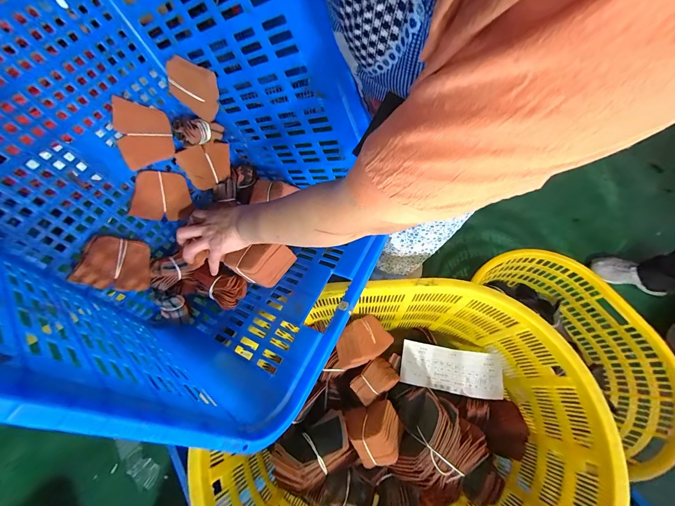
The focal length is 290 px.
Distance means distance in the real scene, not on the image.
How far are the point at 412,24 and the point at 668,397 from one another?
1.173 metres

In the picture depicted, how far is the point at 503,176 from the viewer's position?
0.520 feet

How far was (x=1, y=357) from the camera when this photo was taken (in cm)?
18.6

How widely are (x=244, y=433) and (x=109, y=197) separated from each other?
1.325 feet

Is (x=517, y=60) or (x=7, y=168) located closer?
(x=517, y=60)

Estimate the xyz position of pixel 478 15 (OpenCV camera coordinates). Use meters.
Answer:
(0.059, -0.100, 0.122)

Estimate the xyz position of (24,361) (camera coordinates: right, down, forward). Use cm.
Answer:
(-21.5, 7.5, 19.9)

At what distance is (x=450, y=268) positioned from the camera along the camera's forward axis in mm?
1222

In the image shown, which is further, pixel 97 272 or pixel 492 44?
pixel 97 272

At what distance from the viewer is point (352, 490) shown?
1.920 feet

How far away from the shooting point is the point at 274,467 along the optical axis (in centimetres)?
53.6

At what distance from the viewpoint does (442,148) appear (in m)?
0.163

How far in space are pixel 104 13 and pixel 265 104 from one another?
0.791 ft

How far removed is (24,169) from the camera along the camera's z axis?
0.372 metres

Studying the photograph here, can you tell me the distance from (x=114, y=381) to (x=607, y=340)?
1273 millimetres

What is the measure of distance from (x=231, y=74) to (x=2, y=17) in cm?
25.2

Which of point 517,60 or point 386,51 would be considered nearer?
point 517,60

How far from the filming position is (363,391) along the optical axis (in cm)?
58.9

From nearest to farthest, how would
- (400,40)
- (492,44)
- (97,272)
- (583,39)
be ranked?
(583,39) < (492,44) < (400,40) < (97,272)

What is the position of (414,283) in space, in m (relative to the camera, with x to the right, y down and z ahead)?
(0.141, 0.057, 0.534)

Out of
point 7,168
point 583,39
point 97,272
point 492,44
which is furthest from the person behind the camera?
point 97,272

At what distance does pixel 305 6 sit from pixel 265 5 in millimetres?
56

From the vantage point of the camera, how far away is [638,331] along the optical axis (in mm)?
842
